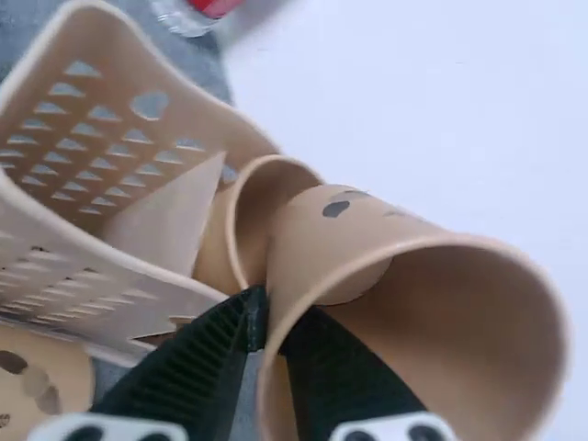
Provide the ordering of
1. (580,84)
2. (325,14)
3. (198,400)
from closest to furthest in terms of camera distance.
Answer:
(198,400), (580,84), (325,14)

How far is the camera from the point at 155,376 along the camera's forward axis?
3.42 inches

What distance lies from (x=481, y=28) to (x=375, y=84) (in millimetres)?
86

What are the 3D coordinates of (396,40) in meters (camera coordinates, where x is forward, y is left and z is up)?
(0.335, -0.085, 0.140)

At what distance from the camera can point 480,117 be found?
0.310m

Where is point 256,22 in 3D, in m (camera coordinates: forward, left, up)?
(0.410, 0.032, 0.190)

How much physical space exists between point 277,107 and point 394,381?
0.351m

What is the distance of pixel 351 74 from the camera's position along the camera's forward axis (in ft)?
1.179

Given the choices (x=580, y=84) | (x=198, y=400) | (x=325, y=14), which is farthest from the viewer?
(x=325, y=14)

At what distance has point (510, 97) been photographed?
11.76 inches

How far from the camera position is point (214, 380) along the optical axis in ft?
0.294

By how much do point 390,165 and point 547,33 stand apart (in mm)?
139

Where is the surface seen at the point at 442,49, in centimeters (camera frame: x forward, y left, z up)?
(31.9, -11.6, 12.7)

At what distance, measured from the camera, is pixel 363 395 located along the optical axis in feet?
0.282

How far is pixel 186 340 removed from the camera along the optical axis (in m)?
0.097

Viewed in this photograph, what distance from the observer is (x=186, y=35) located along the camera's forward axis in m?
0.408

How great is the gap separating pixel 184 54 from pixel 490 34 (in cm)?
26.7

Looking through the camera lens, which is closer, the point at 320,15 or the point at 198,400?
the point at 198,400

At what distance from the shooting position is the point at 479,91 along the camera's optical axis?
0.309 metres

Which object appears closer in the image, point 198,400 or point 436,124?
point 198,400

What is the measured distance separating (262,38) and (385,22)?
5.00 inches

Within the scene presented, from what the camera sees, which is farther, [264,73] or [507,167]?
[264,73]

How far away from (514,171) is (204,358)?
28.2 centimetres
